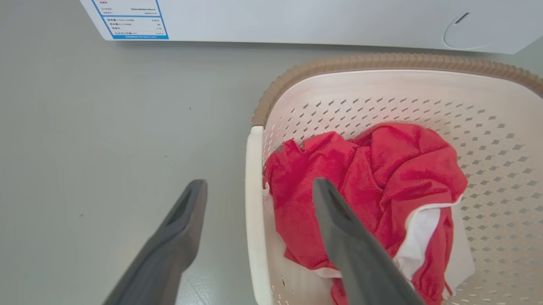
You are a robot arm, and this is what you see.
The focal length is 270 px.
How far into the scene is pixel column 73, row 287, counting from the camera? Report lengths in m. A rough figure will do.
Roughly 0.28 m from the viewpoint.

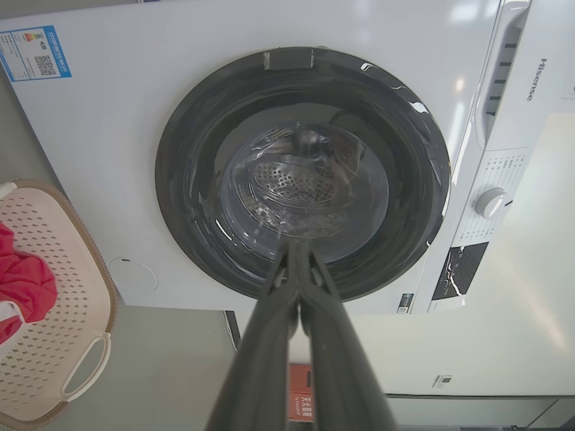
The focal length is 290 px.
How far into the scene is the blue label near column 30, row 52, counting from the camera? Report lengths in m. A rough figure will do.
Roughly 0.47 m from the viewpoint.

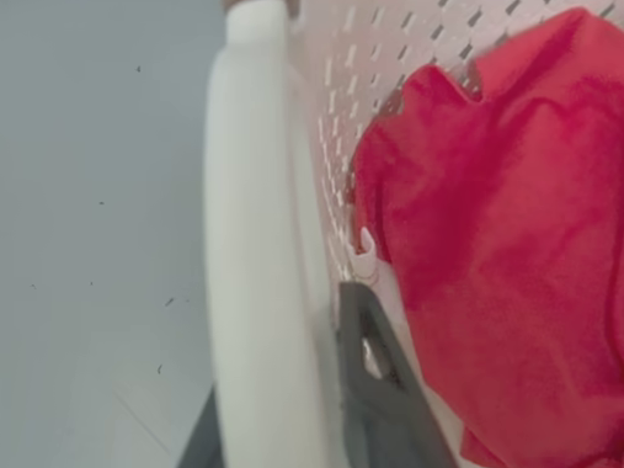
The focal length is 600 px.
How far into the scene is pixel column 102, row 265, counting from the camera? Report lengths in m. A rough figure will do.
Roughly 0.24 m from the viewpoint.

